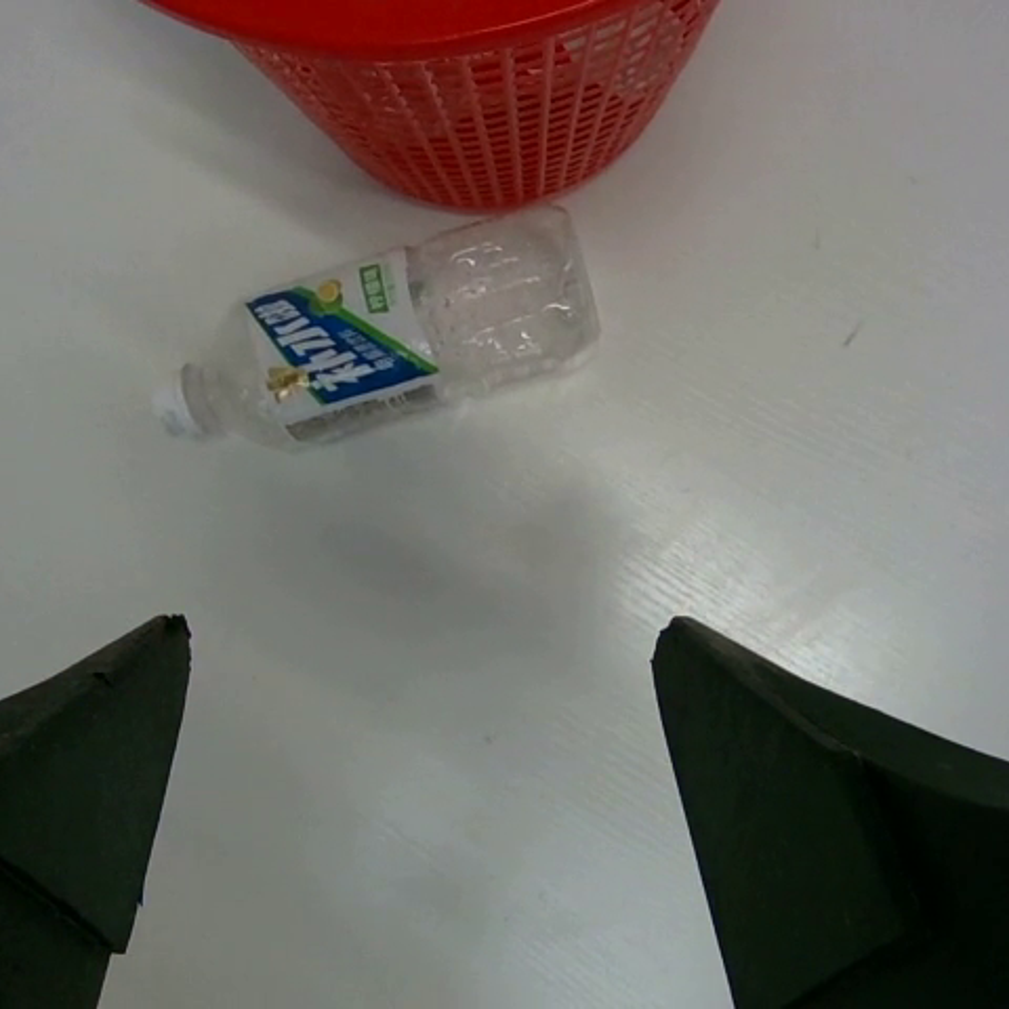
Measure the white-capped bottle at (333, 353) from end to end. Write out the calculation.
Physical size: about 19.2 cm
Edge pixels: (156, 407), (584, 277)
Apparent size = sqrt((584 - 156)^2 + (407 - 277)^2) = 447 px
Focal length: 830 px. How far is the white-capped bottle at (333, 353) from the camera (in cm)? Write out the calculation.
Depth = focal length * physical size / apparent size = 830 * 19.2 / 447 = 35.7 cm
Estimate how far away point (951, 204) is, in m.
0.360
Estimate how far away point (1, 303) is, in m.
0.427
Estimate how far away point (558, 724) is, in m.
0.385
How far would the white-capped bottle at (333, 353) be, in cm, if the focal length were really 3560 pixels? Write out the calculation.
Depth = focal length * physical size / apparent size = 3560 * 19.2 / 447 = 152.9 cm
